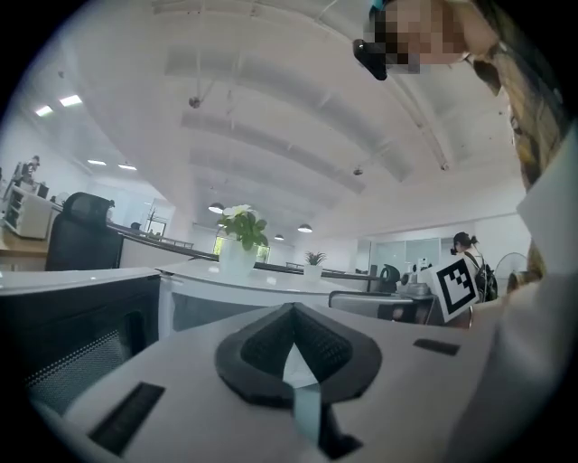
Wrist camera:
distant one of pixel (349, 212), pixel (275, 211): Pixel (275, 211).
pixel (349, 222) observed depth: 14.8 feet.
shallower of pixel (368, 173) and pixel (182, 267): Pixel (182, 267).
pixel (197, 274) camera range: 0.6 feet.
pixel (349, 212) ↔ pixel (356, 316) distance: 16.2 feet.
